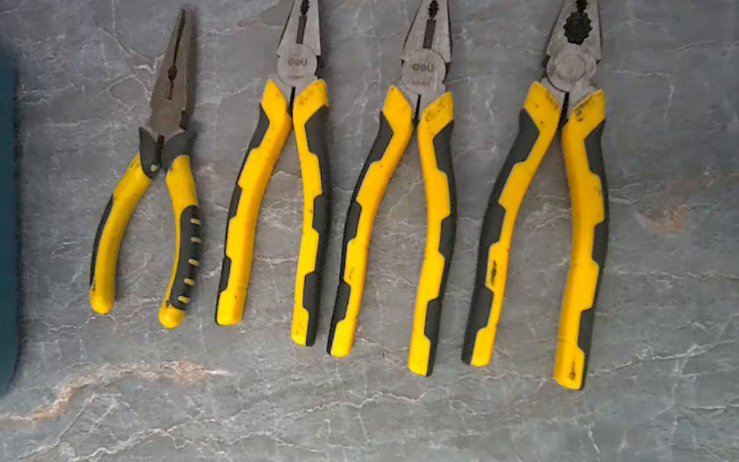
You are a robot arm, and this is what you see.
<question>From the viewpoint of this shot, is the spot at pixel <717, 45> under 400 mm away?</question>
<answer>Yes.</answer>
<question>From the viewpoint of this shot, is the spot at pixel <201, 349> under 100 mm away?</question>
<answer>No.</answer>
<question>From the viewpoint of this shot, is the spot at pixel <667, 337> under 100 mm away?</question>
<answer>No.</answer>
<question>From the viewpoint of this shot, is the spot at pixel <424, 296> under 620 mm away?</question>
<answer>Yes.</answer>
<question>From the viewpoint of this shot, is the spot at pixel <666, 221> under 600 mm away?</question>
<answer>Yes.</answer>
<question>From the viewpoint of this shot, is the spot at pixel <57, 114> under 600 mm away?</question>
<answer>Yes.</answer>
